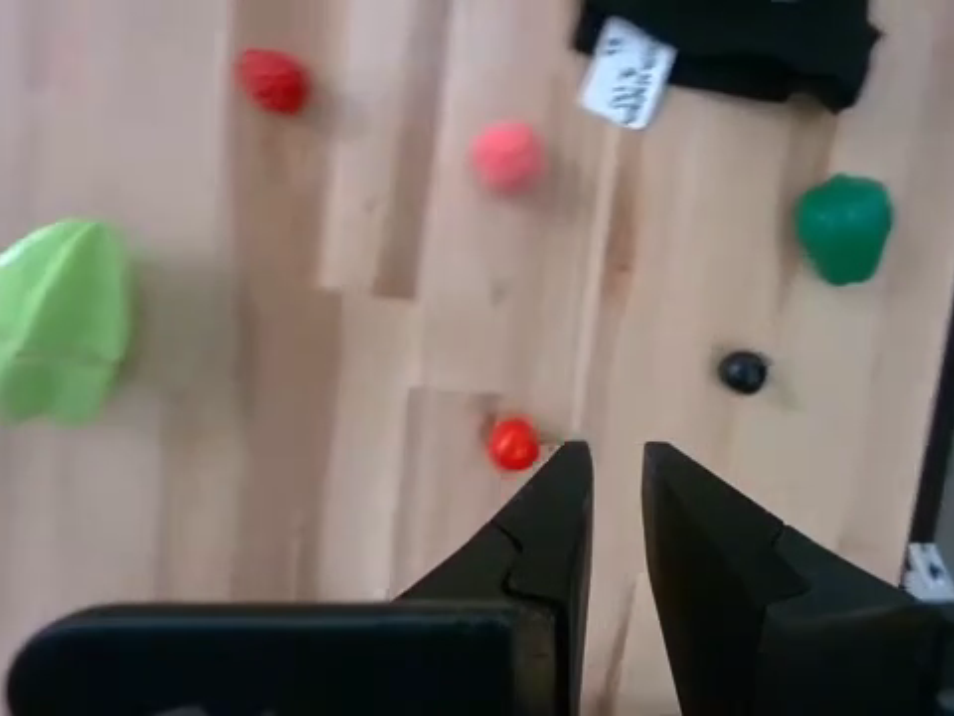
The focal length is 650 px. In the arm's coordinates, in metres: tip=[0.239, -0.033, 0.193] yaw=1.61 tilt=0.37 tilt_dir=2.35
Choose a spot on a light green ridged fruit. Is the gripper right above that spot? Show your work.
Light green ridged fruit: at (50, 321)
Spot straight below the gripper: (471, 361)
Error right in the image ≈ -0.154 m
Error up in the image ≈ 0.023 m
Image right, in the arm's axes = (cos(yaw), sin(yaw)) = (cos(1.61), sin(1.61)) = (-0.039, 0.999)
Image up, in the arm's axes = (-sin(yaw), cos(yaw)) = (-0.999, -0.039)
Move = error right × image right + error up × image up = -0.154 × (-0.039, 0.999) + 0.023 × (-0.999, -0.039) = (-0.017, -0.155) m
Target = tip + move = (0.239, -0.033) + (-0.017, -0.155) = (0.222, -0.188) m
Length of the move = √((-0.017)² + (-0.155)²) = 0.156 m
Lined up (within 0.02 m)? 0.156 ≥ 0.02, so no
